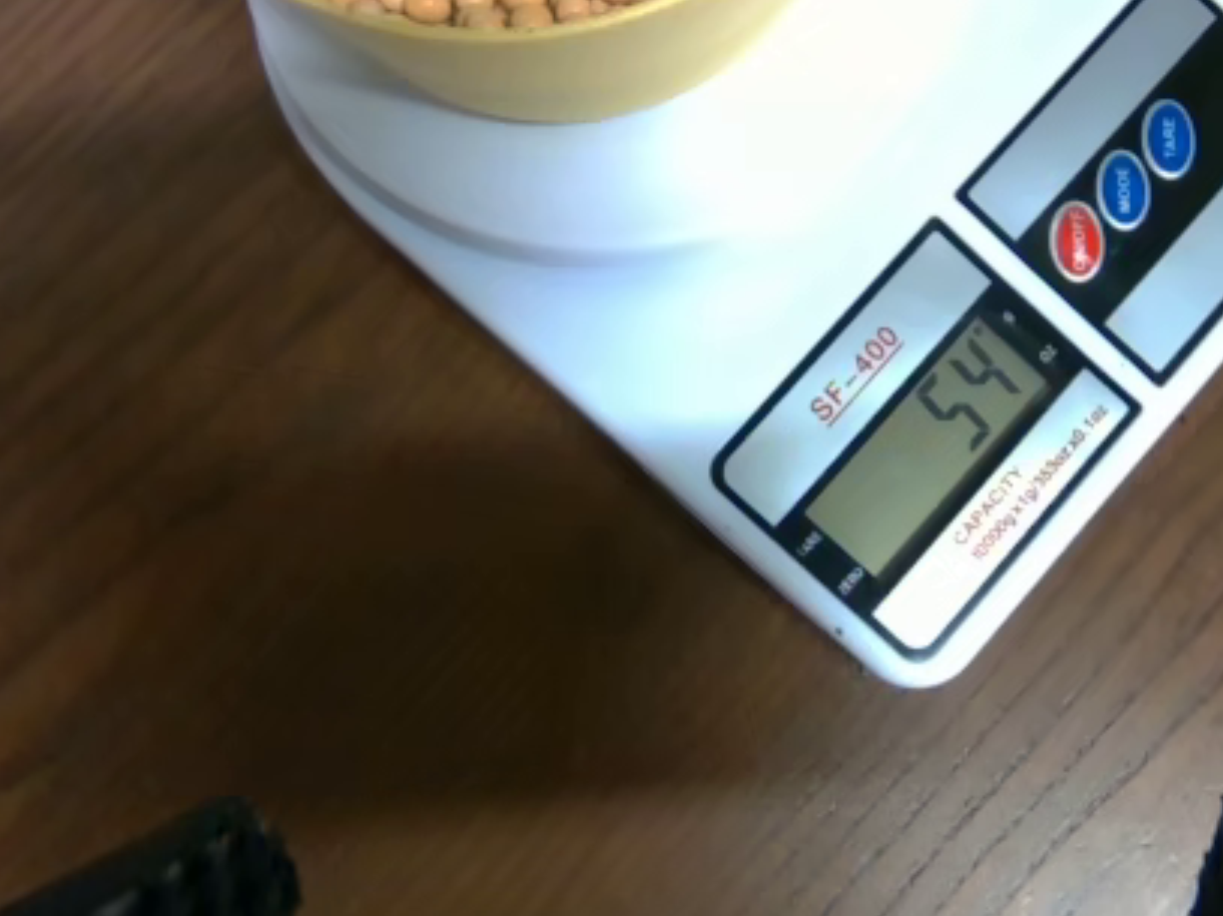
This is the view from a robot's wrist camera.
**Question:** camera to the scale at <881, 277> distance pls
Use metres.
**Answer:** 0.187

**Question:** Determine the length of the display at <969, 400>. Use metres.
**Answer:** 0.050

**Question:** How do the display at <969, 400> and the bowl at <602, 67> compare, which is closer to the camera?
**Answer:** bowl

**Question:** Determine the physical width of the display at <969, 400>. Use metres.
**Answer:** 0.019

